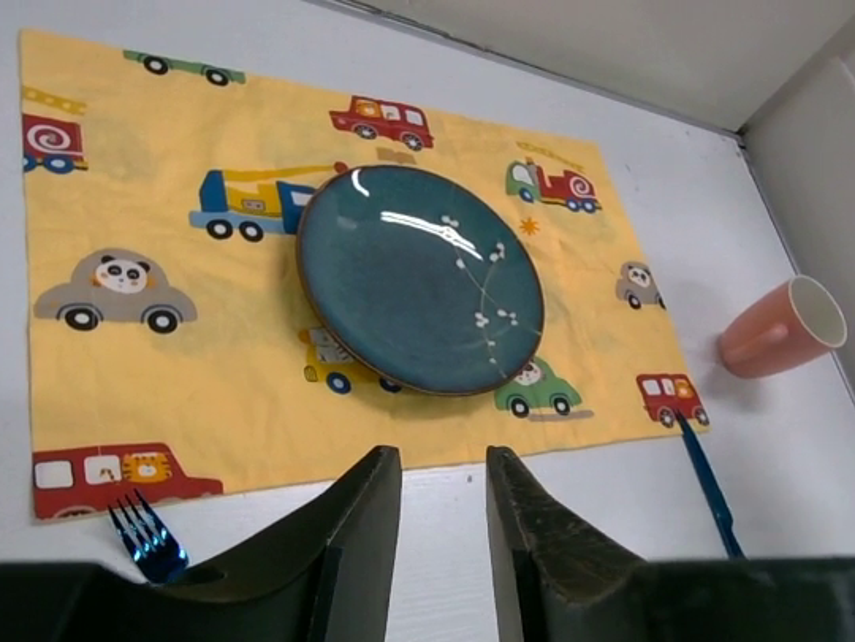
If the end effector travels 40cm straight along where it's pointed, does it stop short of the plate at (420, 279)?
No
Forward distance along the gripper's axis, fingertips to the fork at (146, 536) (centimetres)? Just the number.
7.4
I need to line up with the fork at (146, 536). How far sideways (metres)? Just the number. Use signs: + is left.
0.174
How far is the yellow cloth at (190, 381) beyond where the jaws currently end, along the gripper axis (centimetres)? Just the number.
17.3
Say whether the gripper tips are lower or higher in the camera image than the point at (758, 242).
Lower
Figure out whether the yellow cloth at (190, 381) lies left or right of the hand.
left
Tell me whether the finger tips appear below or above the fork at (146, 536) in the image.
Above
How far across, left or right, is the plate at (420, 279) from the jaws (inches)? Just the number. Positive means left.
1.1
